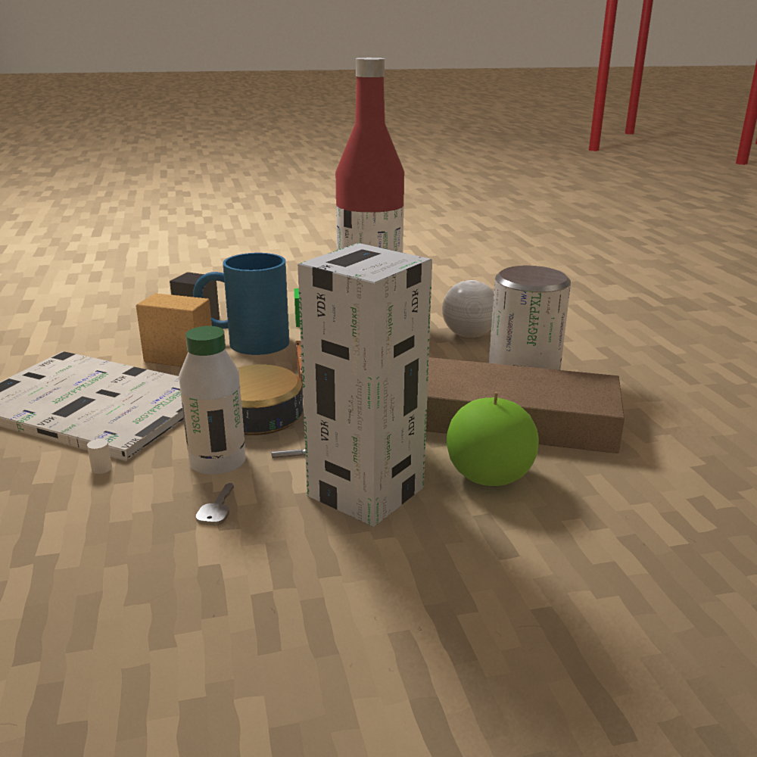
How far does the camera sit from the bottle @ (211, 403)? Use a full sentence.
The depth of the bottle @ (211, 403) is 605 mm.
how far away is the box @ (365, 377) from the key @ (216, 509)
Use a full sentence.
A string stretched from the key @ (216, 509) to the box @ (365, 377) would measure 164 mm.
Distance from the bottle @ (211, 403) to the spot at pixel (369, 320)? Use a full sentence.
The spot at pixel (369, 320) and the bottle @ (211, 403) sit about 173 mm from each other.
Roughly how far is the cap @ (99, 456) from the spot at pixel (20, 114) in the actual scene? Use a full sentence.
The actual distance between the cap @ (99, 456) and the spot at pixel (20, 114) is close to 2588 mm.
